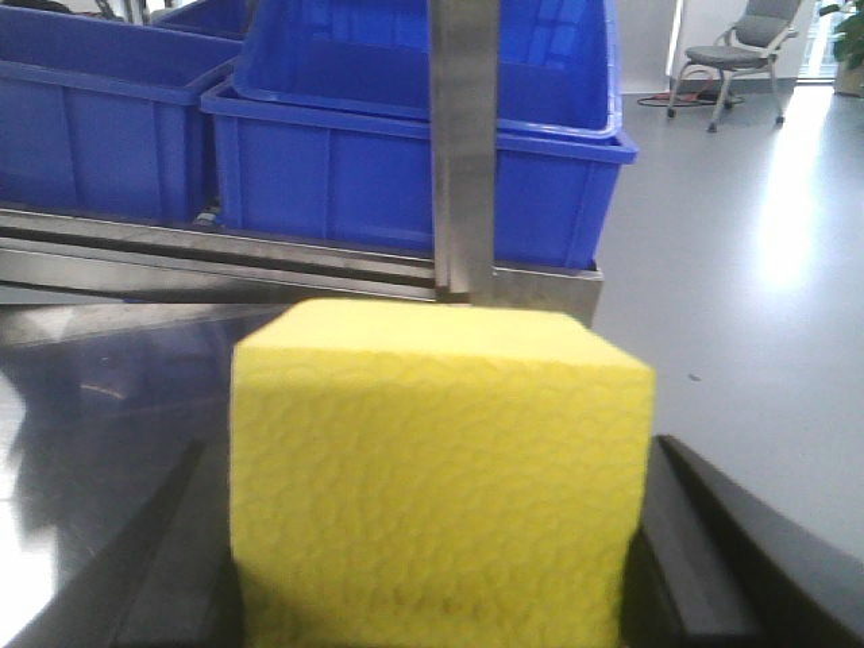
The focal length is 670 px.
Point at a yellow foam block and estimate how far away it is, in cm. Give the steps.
Pixel: (439, 459)
Opposite edges: (231, 473), (643, 473)
Apparent size = 643 - 231 = 412 px
True size: about 5.3 cm
Depth = focal length * true size / apparent size = 670 * 5.3 / 412 = 8.6 cm
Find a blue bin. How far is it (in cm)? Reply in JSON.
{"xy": [105, 134], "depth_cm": 73.2}
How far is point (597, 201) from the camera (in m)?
0.70
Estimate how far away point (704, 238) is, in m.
2.42
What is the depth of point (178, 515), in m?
0.09
